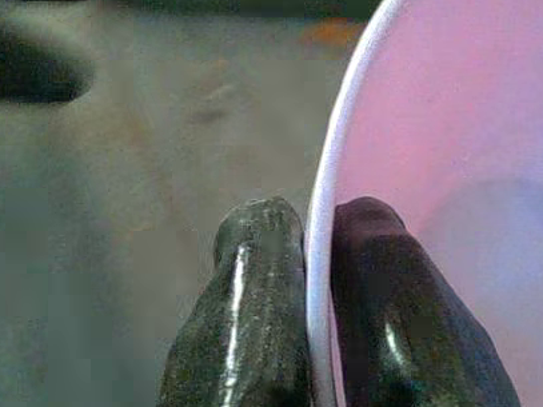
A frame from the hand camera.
**What's the range from the camera to pixel (82, 298)? Report lengths in millimeters. Answer in JSON.**
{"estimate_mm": 162}

**What's the range from the camera to pixel (296, 146)? Report lengths in millimeters. Answer in JSON.**
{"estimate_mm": 219}

**What's the range from the camera to pixel (126, 235)? Report lengths in millimeters. Answer in JSON.**
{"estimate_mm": 179}

**What's the range from the camera to pixel (287, 8)? Report lengths in millimeters. Answer in JSON.**
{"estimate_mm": 274}

**What's the range from the camera to pixel (507, 186)? Report lengths in millimeters. Answer in JSON.**
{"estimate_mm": 134}

**What's the range from the camera to pixel (278, 344)? Report lengths in millimeters. Answer in JSON.**
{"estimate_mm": 63}

**Looking at this photo, what's the depth of pixel (499, 380)? Report lengths in millimeters. Answer in JSON.**
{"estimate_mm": 59}

**Say how far pixel (507, 186) is from pixel (296, 146). Report lengths in millimeters. Answer in JSON.**
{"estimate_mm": 100}

